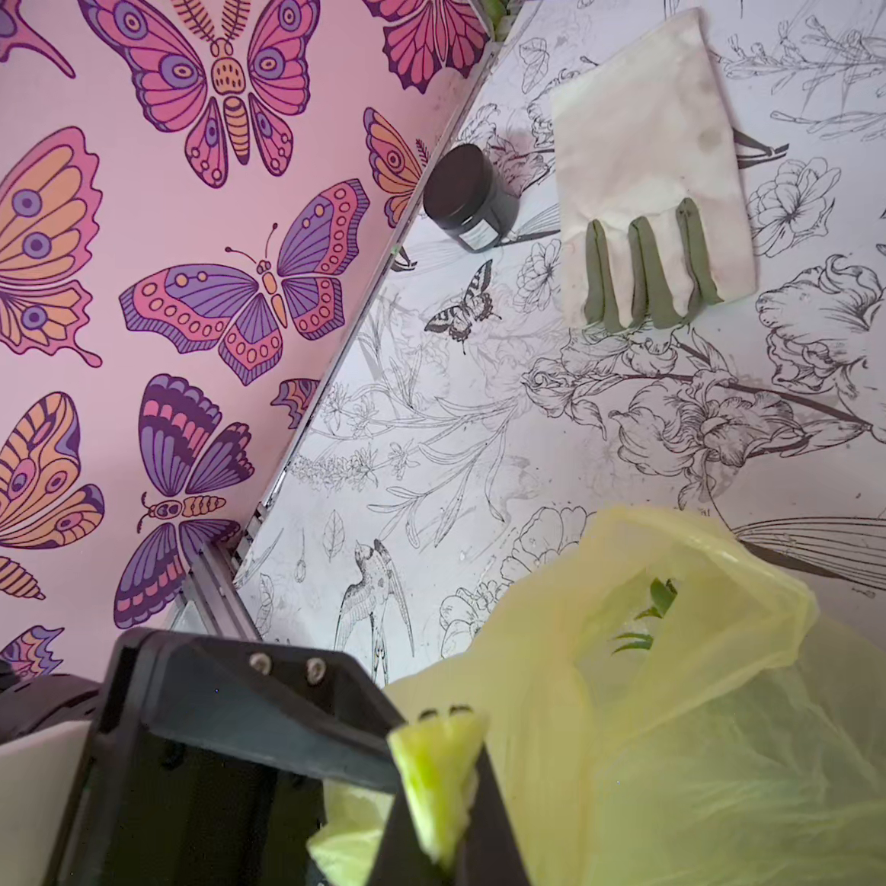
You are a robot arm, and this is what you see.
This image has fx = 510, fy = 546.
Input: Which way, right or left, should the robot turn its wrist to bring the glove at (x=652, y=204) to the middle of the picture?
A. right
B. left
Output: A
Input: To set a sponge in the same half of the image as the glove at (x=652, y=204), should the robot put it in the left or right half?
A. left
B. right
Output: B
